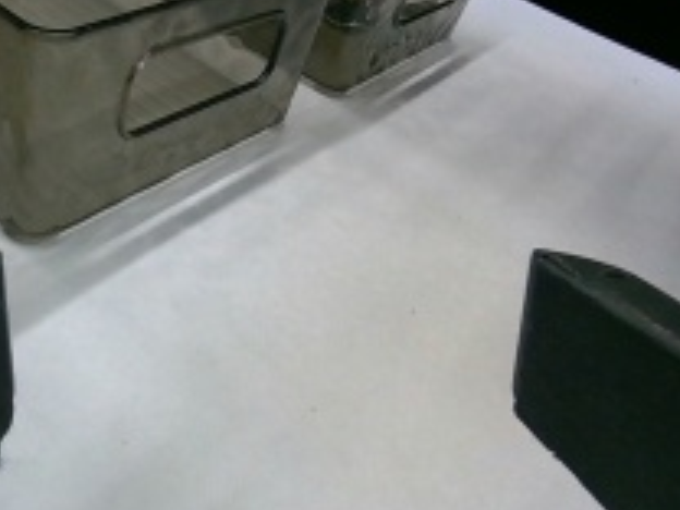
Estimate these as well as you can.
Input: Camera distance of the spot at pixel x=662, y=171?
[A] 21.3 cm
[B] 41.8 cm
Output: B
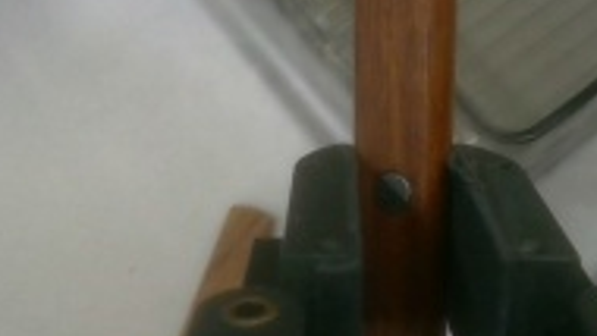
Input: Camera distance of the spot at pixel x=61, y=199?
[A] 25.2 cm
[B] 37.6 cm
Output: A
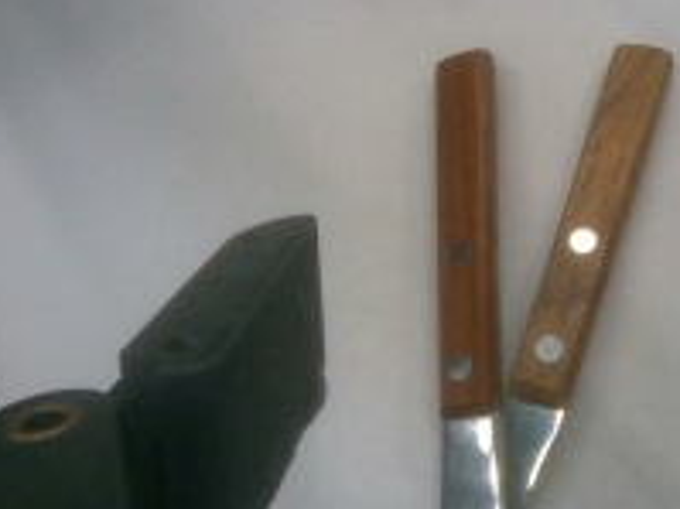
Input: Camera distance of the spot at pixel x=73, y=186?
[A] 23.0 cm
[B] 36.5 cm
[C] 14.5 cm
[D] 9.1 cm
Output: A
